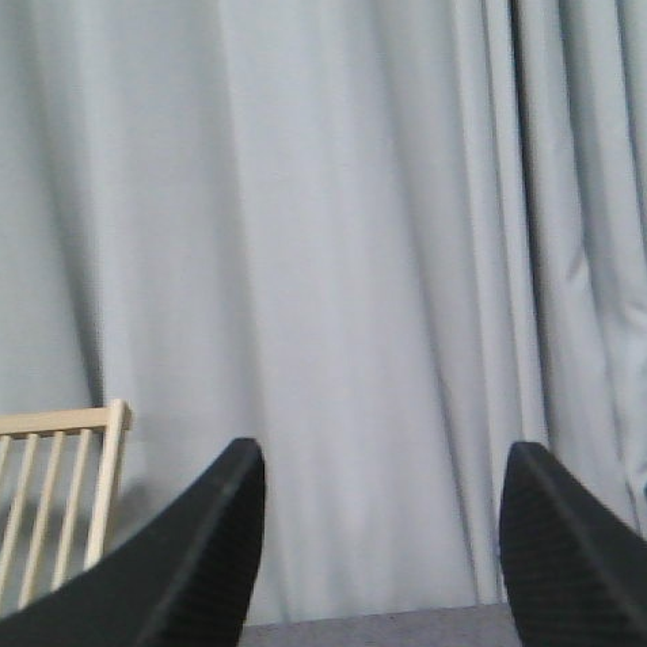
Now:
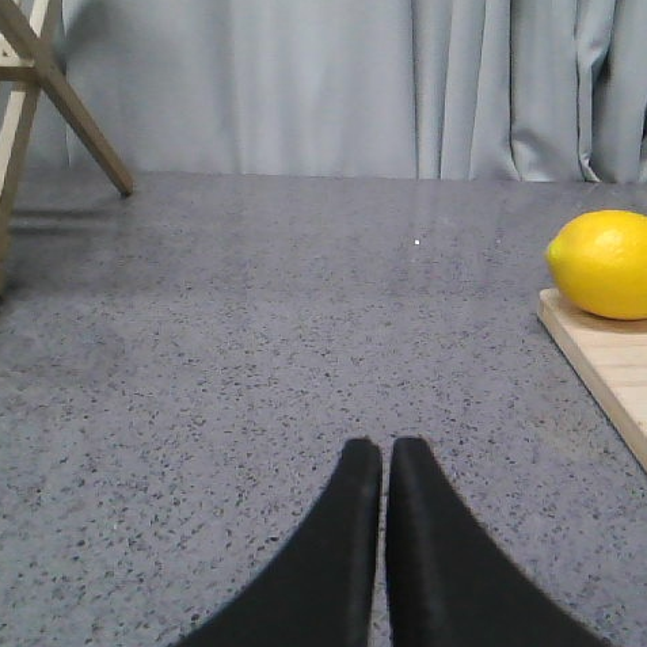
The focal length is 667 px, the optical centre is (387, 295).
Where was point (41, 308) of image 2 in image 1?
out of view
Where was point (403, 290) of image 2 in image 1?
out of view
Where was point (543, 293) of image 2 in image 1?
out of view
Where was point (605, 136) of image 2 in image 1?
out of view
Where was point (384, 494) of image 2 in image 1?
out of view
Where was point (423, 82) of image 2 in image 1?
[471, 504]
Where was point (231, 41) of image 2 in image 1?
[274, 493]
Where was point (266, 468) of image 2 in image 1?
out of view
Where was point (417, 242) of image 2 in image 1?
out of view
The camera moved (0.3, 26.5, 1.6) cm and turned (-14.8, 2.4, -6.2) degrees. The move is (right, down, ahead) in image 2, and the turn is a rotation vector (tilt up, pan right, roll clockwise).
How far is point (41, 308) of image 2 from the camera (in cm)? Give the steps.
Match in image 1: out of view, so can't triangulate
Depth ≈ 43.2 cm
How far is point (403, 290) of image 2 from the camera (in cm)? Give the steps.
Match in image 1: out of view, so can't triangulate
Depth ≈ 47.7 cm
